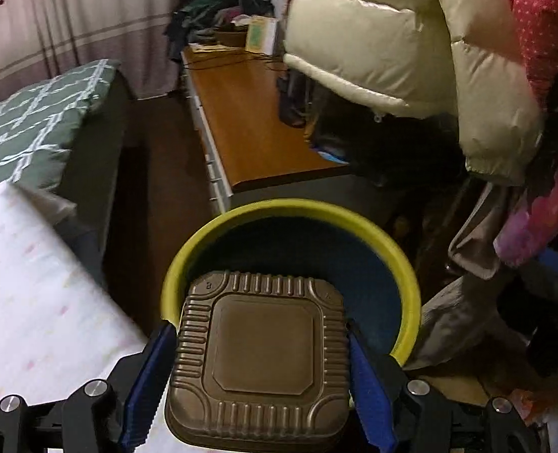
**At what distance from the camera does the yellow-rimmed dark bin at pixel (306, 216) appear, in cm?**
About 35.2 centimeters from the camera.

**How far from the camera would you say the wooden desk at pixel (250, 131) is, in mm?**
It's about 746 millimeters away.

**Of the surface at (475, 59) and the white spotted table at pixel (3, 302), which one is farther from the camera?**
That's the surface at (475, 59).

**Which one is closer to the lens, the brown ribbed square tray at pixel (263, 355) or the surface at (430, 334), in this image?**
The brown ribbed square tray at pixel (263, 355) is nearer.

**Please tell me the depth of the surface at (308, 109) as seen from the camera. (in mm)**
Around 665 millimeters.

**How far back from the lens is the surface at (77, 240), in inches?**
I'd say 16.9 inches.

